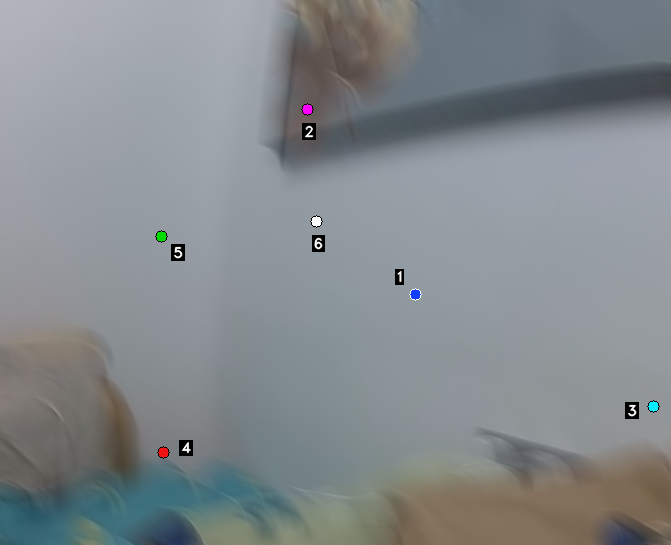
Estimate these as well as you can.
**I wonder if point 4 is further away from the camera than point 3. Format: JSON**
{"answer": true}

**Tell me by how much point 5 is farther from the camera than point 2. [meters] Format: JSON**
{"answer_m": 0.26}

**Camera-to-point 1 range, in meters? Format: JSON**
{"answer_m": 1.11}

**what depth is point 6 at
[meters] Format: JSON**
{"answer_m": 1.37}

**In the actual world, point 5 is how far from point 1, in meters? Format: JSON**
{"answer_m": 0.84}

